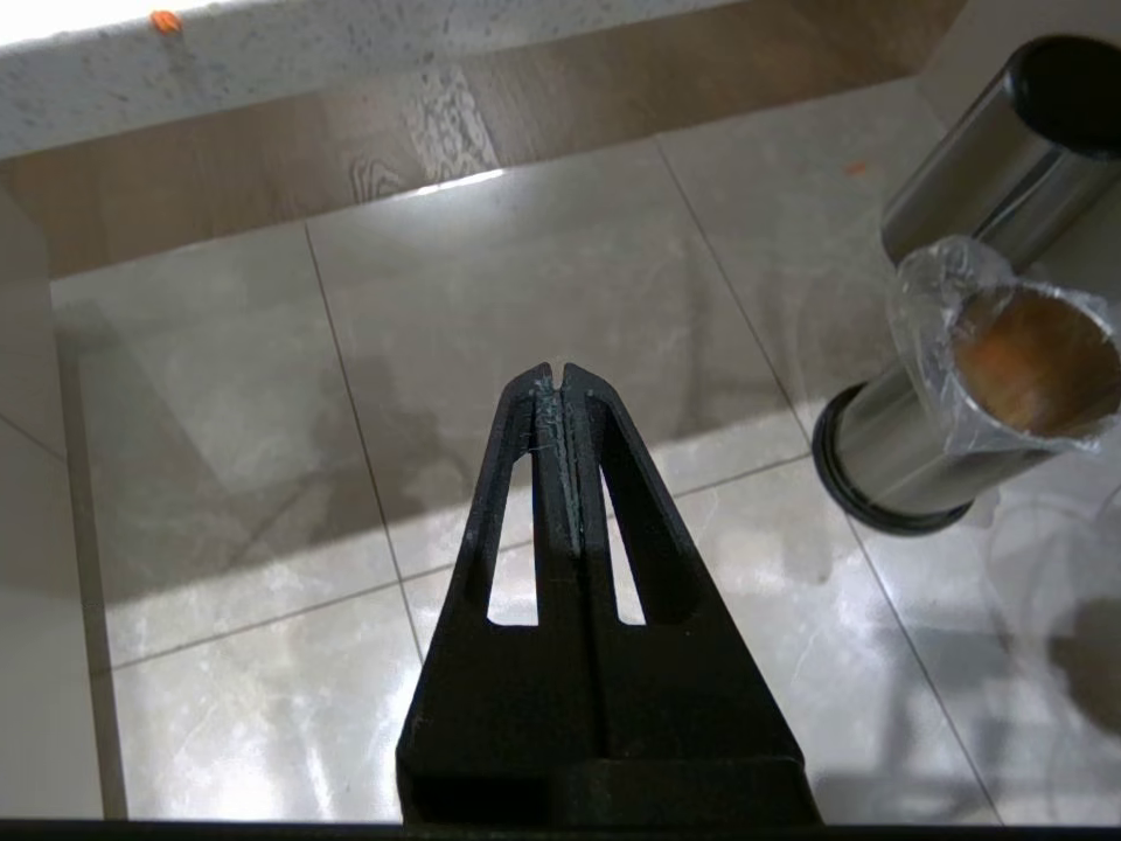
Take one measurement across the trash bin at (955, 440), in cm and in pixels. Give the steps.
Physical size ≈ 35.6 cm
Endpoints: (905, 534), (1040, 284)
Size in the image = sqrt((1040 - 905)^2 + (534 - 284)^2) = 284 px
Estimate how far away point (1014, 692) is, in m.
0.941
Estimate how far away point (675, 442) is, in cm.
106.7
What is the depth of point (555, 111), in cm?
130.4
